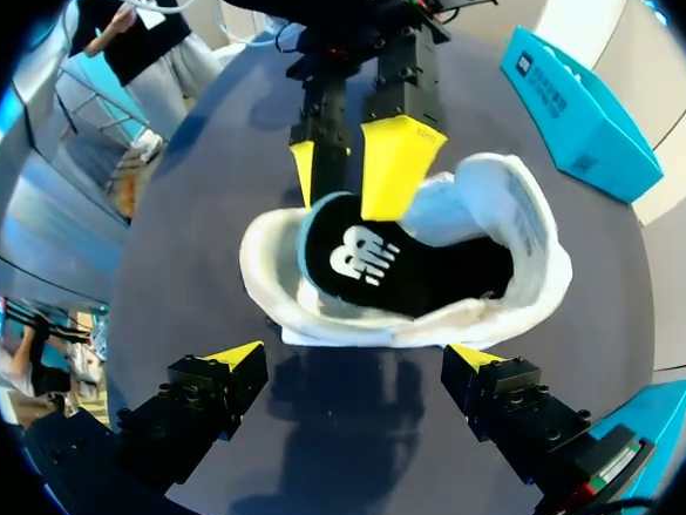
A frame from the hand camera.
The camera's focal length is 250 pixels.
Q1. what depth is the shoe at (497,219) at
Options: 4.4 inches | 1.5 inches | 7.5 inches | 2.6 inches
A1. 4.4 inches

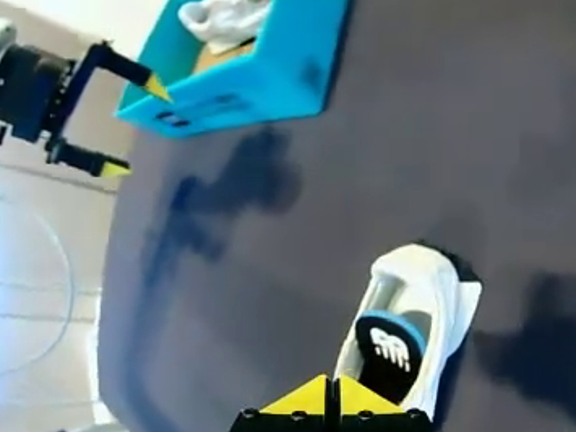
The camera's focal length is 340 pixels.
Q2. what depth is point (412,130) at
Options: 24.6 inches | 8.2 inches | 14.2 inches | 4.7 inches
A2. 14.2 inches

